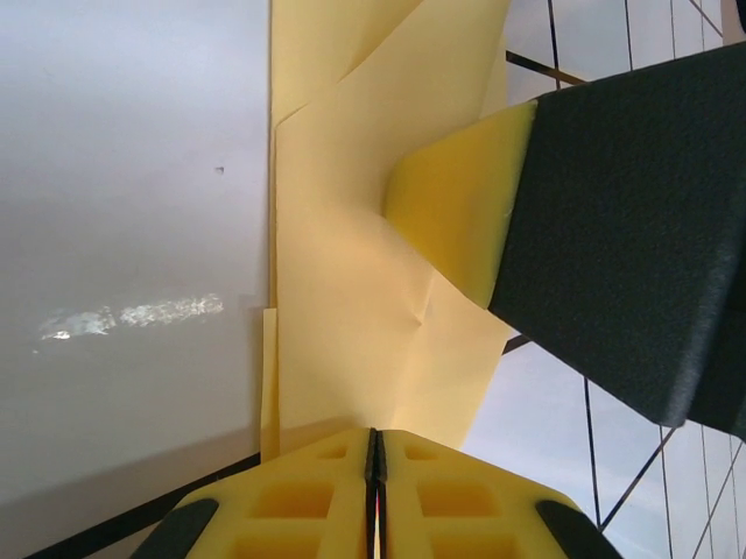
Input: Where in the image can you see any sheet?
Output: <350, 315>
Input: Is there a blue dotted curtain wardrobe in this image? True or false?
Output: False
